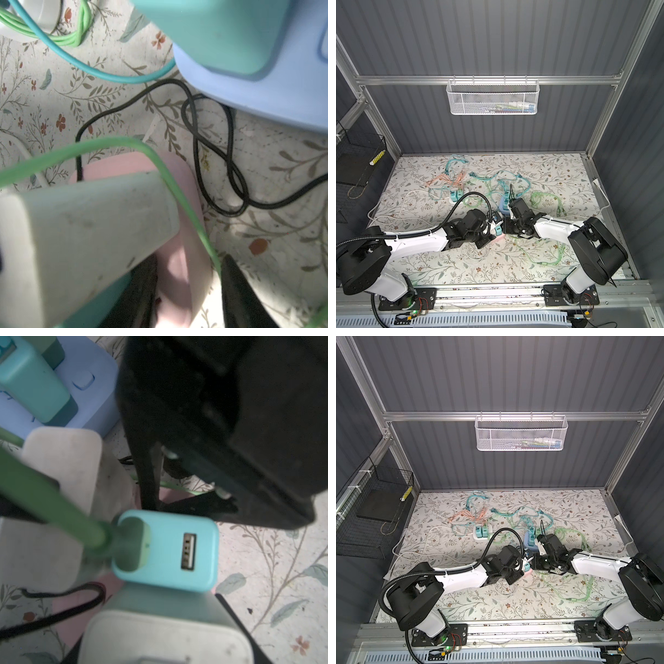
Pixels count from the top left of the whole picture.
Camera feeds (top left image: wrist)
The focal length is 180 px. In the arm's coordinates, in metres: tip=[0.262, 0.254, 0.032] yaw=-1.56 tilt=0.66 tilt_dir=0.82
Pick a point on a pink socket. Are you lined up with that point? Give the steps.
Pink socket: at (180, 255)
Where the gripper would land if lowered straight down: (188, 264)
Offset right in the image: about 0.001 m
Offset up in the image: about 0.009 m
Image right, in the arm's axes = (cos(yaw), sin(yaw)) = (cos(-1.56), sin(-1.56)) = (0.011, -1.000)
Image up, in the arm's axes = (-sin(yaw), cos(yaw)) = (1.000, 0.011)
Move = offset right * image right + offset up * image up = 0.001 * (0.011, -1.000) + 0.009 * (1.000, 0.011) = (0.009, -0.001) m
Target = tip + move = (0.262, 0.254) + (0.009, -0.001) = (0.271, 0.253) m
Length of the move = sqrt(0.009^2 + (-0.001)^2) = 0.009 m
Lined up (within 0.02 m)? 0.009 < 0.02, so yes
